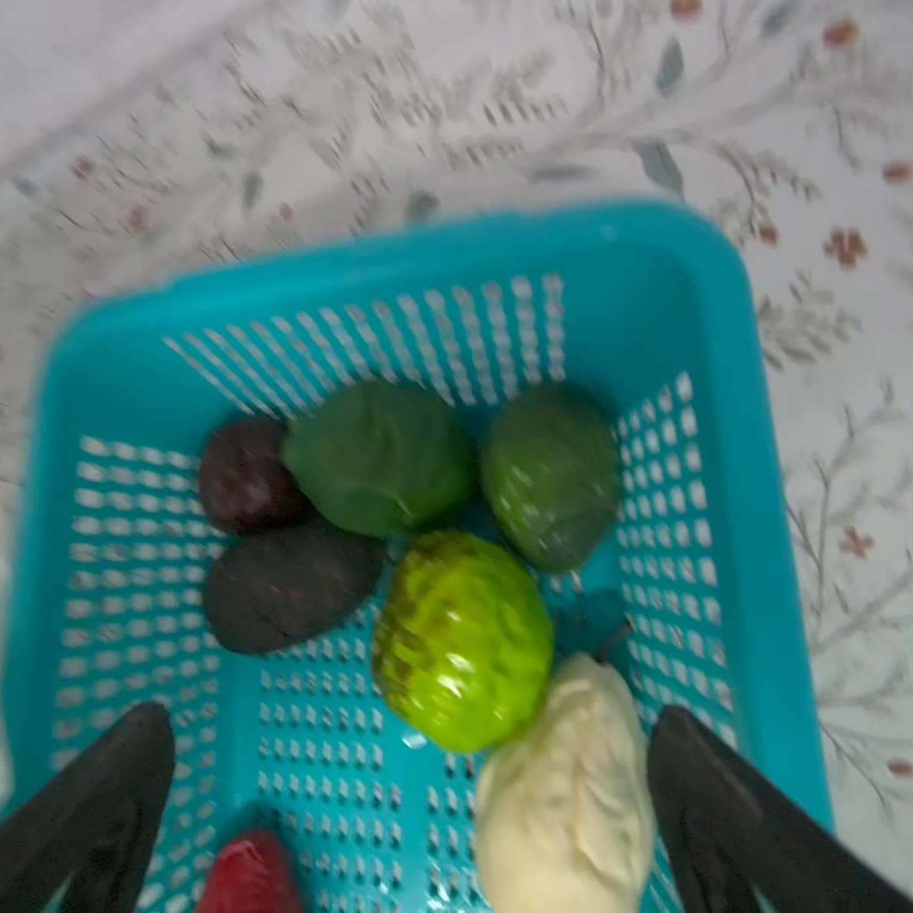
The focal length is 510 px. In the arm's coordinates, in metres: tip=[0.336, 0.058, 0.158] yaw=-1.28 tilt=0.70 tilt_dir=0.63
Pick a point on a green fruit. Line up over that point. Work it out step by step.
Green fruit: pixel (465, 629)
Where the gripper would land: (482, 656)
Gap right in the picture: about -0.006 m
Gap up in the picture: about 0.008 m
Picture right, in the arm's axes = (cos(yaw), sin(yaw)) = (cos(-1.28), sin(-1.28)) = (0.287, -0.958)
Picture up, in the arm's axes = (-sin(yaw), cos(yaw)) = (0.958, 0.287)
Move = gap right * picture right + gap up * picture up = -0.006 * (0.287, -0.958) + 0.008 * (0.958, 0.287) = (0.006, 0.008) m
New position = tip + move = (0.336, 0.058) + (0.006, 0.008) = (0.342, 0.066) m
Distance to move = sqrt(0.006^2 + 0.008^2) = 0.010 m
Lined up to begin with (within 0.02 m)? 0.010 < 0.02, so yes
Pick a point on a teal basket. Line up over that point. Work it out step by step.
Teal basket: pixel (602, 296)
Where the gripper would land: (482, 656)
Gap right in the picture: about 0.045 m
Gap up in the picture: about 0.116 m
Picture right, in the arm's axes = (cos(yaw), sin(yaw)) = (cos(-1.28), sin(-1.28)) = (0.287, -0.958)
Picture up, in the arm's axes = (-sin(yaw), cos(yaw)) = (0.958, 0.287)
Move = gap right * picture right + gap up * picture up = 0.045 * (0.287, -0.958) + 0.116 * (0.958, 0.287) = (0.124, -0.010) m
New position = tip + move = (0.336, 0.058) + (0.124, -0.010) = (0.460, 0.048) m
Distance to move = sqrt(0.124^2 + (-0.010)^2) = 0.124 m
Lined up to begin with (within 0.02 m)? 0.124 >= 0.02, so no
